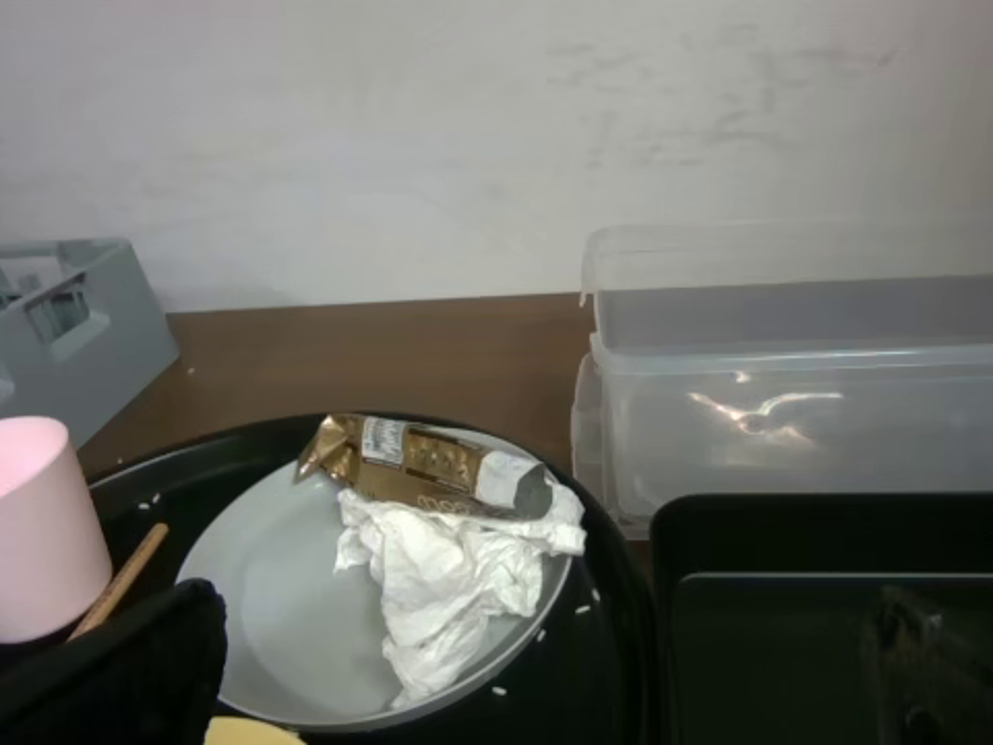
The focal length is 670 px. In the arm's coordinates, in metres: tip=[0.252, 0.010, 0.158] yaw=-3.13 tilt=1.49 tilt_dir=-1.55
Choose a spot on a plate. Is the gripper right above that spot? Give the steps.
Plate: pixel (309, 673)
Going straight down, the gripper lands: below the image
Error right in the image ≈ -0.113 m
Error up in the image ≈ 0.118 m
Image right, in the arm's axes = (cos(yaw), sin(yaw)) = (cos(-3.13), sin(-3.13)) = (-1.000, -0.012)
Image up, in the arm's axes = (-sin(yaw), cos(yaw)) = (0.012, -1.000)
Move = error right * image right + error up * image up = -0.113 * (-1.000, -0.012) + 0.118 * (0.012, -1.000) = (0.114, -0.117) m
Goal = tip + move = (0.252, 0.010) + (0.114, -0.117) = (0.366, -0.107) m
Length of the move = sqrt(0.114^2 + (-0.117)^2) = 0.163 m
Lined up (within 0.02 m)? 0.163 >= 0.02, so no
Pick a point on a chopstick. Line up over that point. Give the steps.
Chopstick: pixel (135, 565)
Going straight down, the gripper lands: below the image
Error right in the image ≈ -0.224 m
Error up in the image ≈ 0.182 m
Image right, in the arm's axes = (cos(yaw), sin(yaw)) = (cos(-3.13), sin(-3.13)) = (-1.000, -0.012)
Image up, in the arm's axes = (-sin(yaw), cos(yaw)) = (0.012, -1.000)
Move = error right * image right + error up * image up = -0.224 * (-1.000, -0.012) + 0.182 * (0.012, -1.000) = (0.226, -0.179) m
Goal = tip + move = (0.252, 0.010) + (0.226, -0.179) = (0.478, -0.169) m
Length of the move = sqrt(0.226^2 + (-0.179)^2) = 0.288 m
Lined up before the move (within 0.02 m)? 0.288 >= 0.02, so no
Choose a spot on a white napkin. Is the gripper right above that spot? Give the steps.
White napkin: pixel (456, 565)
Going straight down, the gripper lands: below the image
Error right in the image ≈ -0.048 m
Error up in the image ≈ 0.143 m
Image right, in the arm's axes = (cos(yaw), sin(yaw)) = (cos(-3.13), sin(-3.13)) = (-1.000, -0.012)
Image up, in the arm's axes = (-sin(yaw), cos(yaw)) = (0.012, -1.000)
Move = error right * image right + error up * image up = -0.048 * (-1.000, -0.012) + 0.143 * (0.012, -1.000) = (0.050, -0.142) m
Goal = tip + move = (0.252, 0.010) + (0.050, -0.142) = (0.302, -0.132) m
Length of the move = sqrt(0.050^2 + (-0.142)^2) = 0.151 m
Lined up (within 0.02 m)? 0.151 >= 0.02, so no
